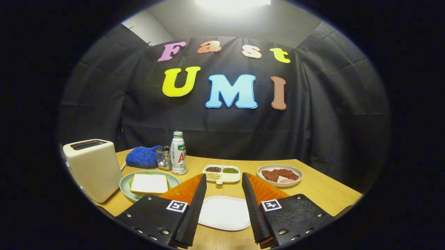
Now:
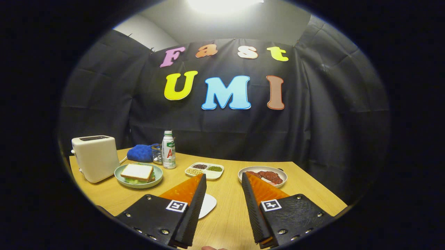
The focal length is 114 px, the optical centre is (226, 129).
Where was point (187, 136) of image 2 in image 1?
[190, 136]
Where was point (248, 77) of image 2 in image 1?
[254, 77]
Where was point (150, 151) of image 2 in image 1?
[154, 155]
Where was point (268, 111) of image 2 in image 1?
[272, 111]
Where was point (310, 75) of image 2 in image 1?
[310, 78]
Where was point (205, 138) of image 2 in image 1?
[210, 138]
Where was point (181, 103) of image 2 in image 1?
[182, 100]
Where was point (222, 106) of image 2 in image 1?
[228, 104]
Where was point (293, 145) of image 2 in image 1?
[294, 144]
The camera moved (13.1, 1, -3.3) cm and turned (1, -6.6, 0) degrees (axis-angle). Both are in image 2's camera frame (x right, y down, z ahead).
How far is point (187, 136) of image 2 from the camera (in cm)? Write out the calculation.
Same point in image 1: (190, 136)
Lens distortion: small
Corrected for the turn = (190, 136) rotated by (-1, 6.6, 0) degrees = (204, 138)
Shift in x = 204 − 187 = 17 px
Pixels from centre = 204 − 226 = -22 px
Depth = (focal length × move right − pixels from centre × move ahead) / shift = (114 × 13.1 − (-22) × (-3.3)) / 17 = (1493.4 − 72.6) / 17 = 1420.8 / 17 = 83.6 cm
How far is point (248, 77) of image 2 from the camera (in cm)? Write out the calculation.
Same point in image 1: (254, 77)
Lens distortion: too large to triangulate
Depth ≈ 80.0 cm
